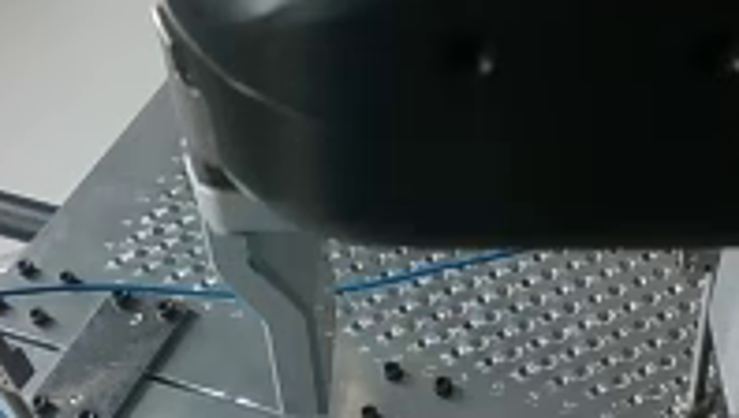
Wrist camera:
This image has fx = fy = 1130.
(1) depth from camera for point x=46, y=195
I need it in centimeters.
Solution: Approximately 178.4 centimeters.
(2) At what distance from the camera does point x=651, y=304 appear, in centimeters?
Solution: Approximately 62.0 centimeters.
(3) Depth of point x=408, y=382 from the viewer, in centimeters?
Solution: Approximately 60.3 centimeters.
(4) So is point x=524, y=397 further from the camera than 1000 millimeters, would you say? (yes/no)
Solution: No.
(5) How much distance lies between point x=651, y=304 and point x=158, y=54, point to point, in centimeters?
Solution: Approximately 149.5 centimeters.
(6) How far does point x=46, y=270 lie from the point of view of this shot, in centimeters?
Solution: Approximately 69.9 centimeters.
